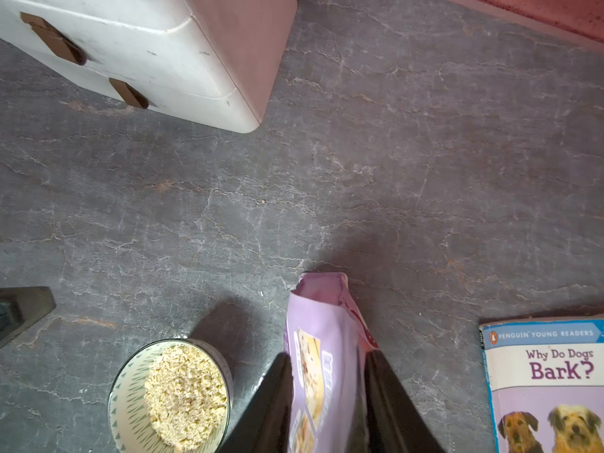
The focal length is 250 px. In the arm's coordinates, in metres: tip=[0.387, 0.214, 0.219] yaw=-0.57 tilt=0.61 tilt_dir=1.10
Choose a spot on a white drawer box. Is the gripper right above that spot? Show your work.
White drawer box: at (144, 59)
Where the gripper would land: (327, 366)
Gap right in the image ≈ -0.159 m
Gap up in the image ≈ 0.188 m
Image right, in the arm's axes = (cos(yaw), sin(yaw)) = (cos(-0.57), sin(-0.57)) = (0.842, -0.540)
Image up, in the arm's axes = (-sin(yaw), cos(yaw)) = (0.540, 0.842)
Move = gap right × image right + gap up × image up = -0.159 × (0.842, -0.540) + 0.188 × (0.540, 0.842) = (-0.032, 0.244) m
Target = tip + move = (0.387, 0.214) + (-0.032, 0.244) = (0.355, 0.458) m
Distance to move = √((-0.032)² + 0.244²) = 0.246 m
Lined up (within 0.02 m)? 0.246 ≥ 0.02, so no
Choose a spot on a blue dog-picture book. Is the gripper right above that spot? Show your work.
Blue dog-picture book: at (567, 385)
Where the gripper would land: (327, 366)
Gap right in the image ≈ 0.240 m
Gap up in the image ≈ -0.082 m
Image right, in the arm's axes = (cos(yaw), sin(yaw)) = (cos(-0.57), sin(-0.57)) = (0.842, -0.540)
Image up, in the arm's axes = (-sin(yaw), cos(yaw)) = (0.540, 0.842)
Move = gap right × image right + gap up × image up = 0.240 × (0.842, -0.540) + (-0.082) × (0.540, 0.842) = (0.158, -0.199) m
Target = tip + move = (0.387, 0.214) + (0.158, -0.199) = (0.545, 0.015) m
Distance to move = √(0.158² + (-0.199)²) = 0.254 m
Lined up (within 0.02 m)? 0.254 ≥ 0.02, so no
